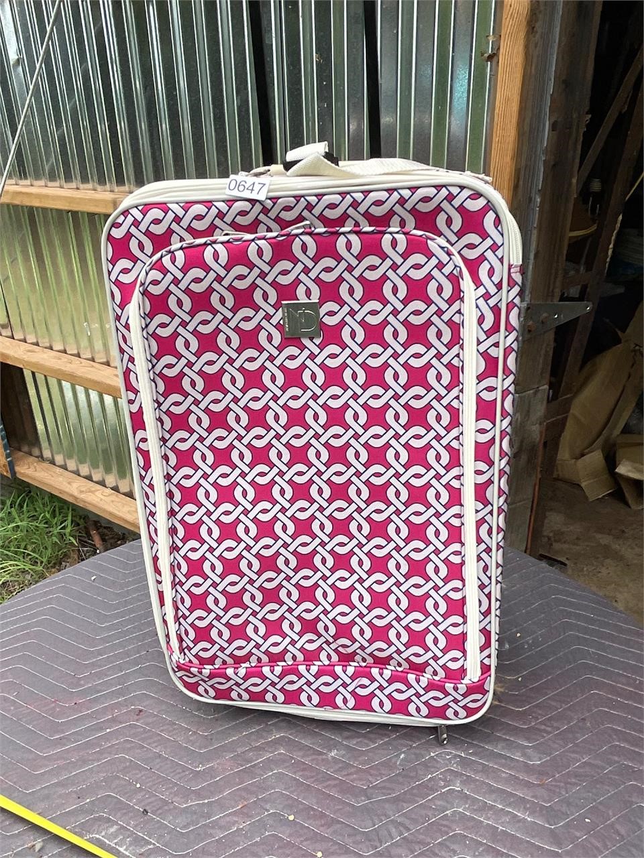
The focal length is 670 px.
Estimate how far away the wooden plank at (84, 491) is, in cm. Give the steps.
Opposite edges: (13, 460), (138, 518)
True span ≈ 28.8 cm
Span in pixels = √((138 − 13)² + (518 − 460)²) = 138 px
Distance = focal length × true span / span in pixels = 670 × 28.8 / 138 = 139.8 cm
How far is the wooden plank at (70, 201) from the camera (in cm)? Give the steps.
Opposite edges: (3, 193), (120, 203)
True span ≈ 19.3 cm
Span in pixels = √((120 − 3)² + (203 − 193)²) = 117 px
Distance = focal length × true span / span in pixels = 670 × 19.3 / 117 = 110.5 cm
